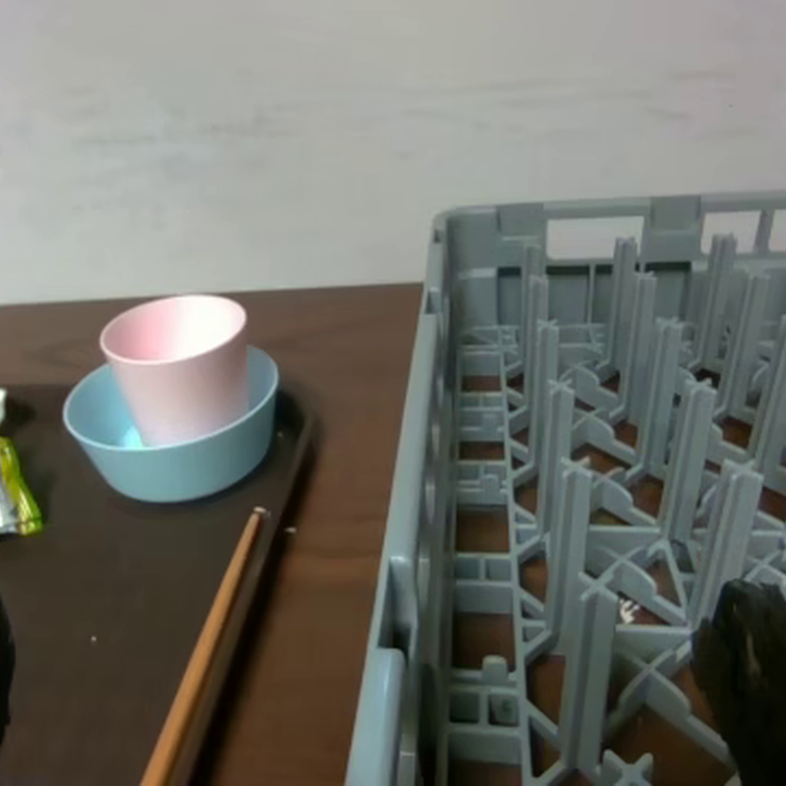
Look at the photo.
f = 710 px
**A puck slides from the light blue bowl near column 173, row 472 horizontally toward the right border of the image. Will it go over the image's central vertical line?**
yes

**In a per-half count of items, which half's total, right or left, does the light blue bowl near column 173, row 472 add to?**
left

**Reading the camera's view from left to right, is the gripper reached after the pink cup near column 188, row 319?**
yes

